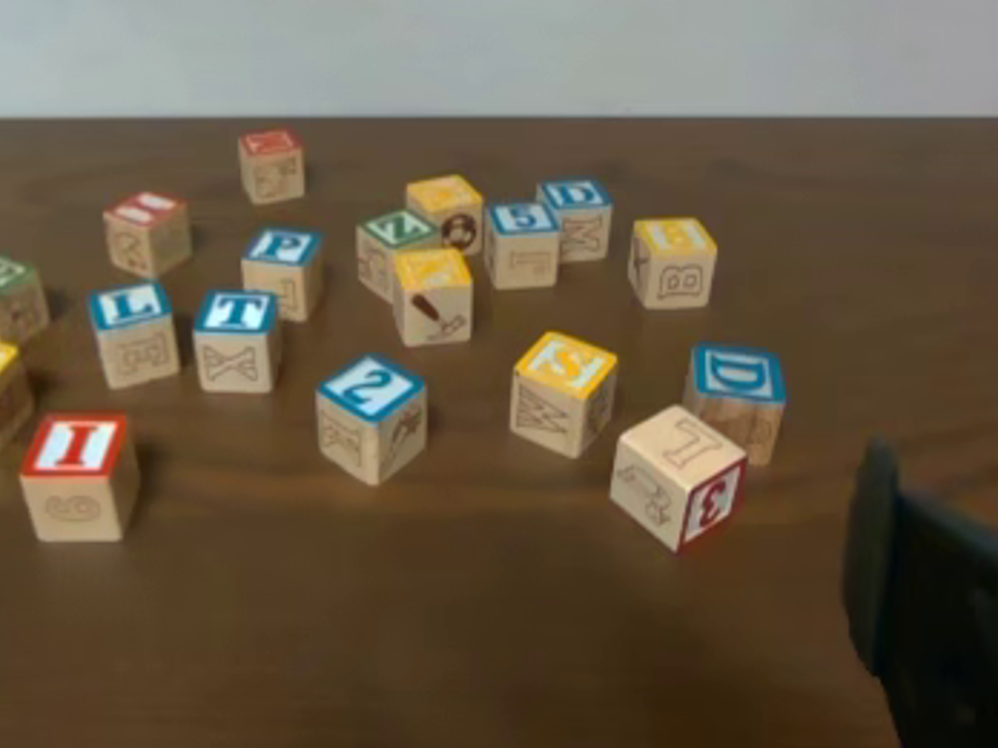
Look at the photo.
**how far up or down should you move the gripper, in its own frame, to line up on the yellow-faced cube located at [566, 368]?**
Down: 11.4 centimeters.

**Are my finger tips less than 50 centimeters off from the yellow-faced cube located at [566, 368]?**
Yes.

